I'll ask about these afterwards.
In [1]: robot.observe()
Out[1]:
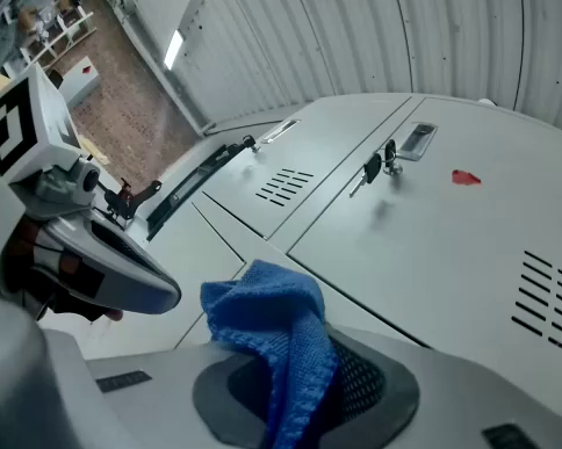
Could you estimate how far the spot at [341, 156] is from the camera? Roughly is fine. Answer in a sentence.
From where the picture was taken, the spot at [341, 156] is about 0.22 m away.

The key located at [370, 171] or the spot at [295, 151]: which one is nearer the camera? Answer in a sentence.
Depth-wise, of the key located at [370, 171] and the spot at [295, 151], the nearer is the key located at [370, 171].

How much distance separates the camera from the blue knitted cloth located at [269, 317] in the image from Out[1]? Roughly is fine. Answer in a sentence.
The range from the camera to the blue knitted cloth located at [269, 317] in the image from Out[1] is 0.09 m.

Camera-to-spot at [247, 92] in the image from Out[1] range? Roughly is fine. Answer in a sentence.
Relative to the camera, the spot at [247, 92] in the image from Out[1] sits at a depth of 2.33 m.

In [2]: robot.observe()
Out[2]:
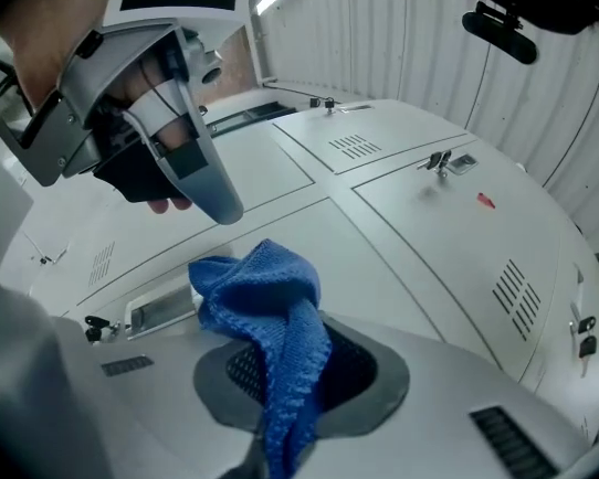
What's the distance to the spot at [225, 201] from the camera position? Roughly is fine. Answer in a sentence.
The z-distance from the camera to the spot at [225, 201] is 0.11 m.

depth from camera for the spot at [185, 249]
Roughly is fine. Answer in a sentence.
Measured from the camera, the spot at [185, 249] is 0.16 m away.

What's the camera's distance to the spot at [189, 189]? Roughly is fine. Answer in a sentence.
Along the camera's viewing axis, the spot at [189, 189] is 0.09 m out.

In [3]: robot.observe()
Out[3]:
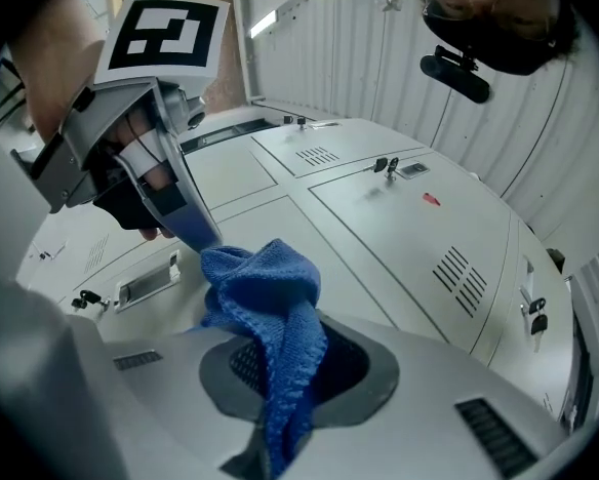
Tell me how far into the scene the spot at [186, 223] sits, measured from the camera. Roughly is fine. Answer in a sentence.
The range from the camera to the spot at [186, 223] is 0.10 m.

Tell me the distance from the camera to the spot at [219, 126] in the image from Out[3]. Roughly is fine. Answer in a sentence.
The spot at [219, 126] in the image from Out[3] sits 2.77 m from the camera.

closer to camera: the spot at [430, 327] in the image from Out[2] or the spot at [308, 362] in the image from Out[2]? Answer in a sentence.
When the spot at [430, 327] in the image from Out[2] and the spot at [308, 362] in the image from Out[2] are compared by distance to the camera, the closer is the spot at [308, 362] in the image from Out[2].

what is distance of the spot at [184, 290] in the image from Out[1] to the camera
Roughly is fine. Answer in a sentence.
In camera coordinates, the spot at [184, 290] in the image from Out[1] has a depth of 0.20 m.

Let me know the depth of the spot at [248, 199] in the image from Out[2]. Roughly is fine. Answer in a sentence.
The spot at [248, 199] in the image from Out[2] appears at a camera distance of 0.19 m.

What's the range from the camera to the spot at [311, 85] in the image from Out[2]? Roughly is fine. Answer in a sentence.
Looking through the camera, the spot at [311, 85] in the image from Out[2] is about 2.19 m away.

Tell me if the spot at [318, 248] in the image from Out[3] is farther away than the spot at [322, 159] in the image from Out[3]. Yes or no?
No

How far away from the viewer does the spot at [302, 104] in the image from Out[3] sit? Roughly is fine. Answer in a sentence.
Seen from the camera, the spot at [302, 104] in the image from Out[3] lies at a depth of 2.19 m.

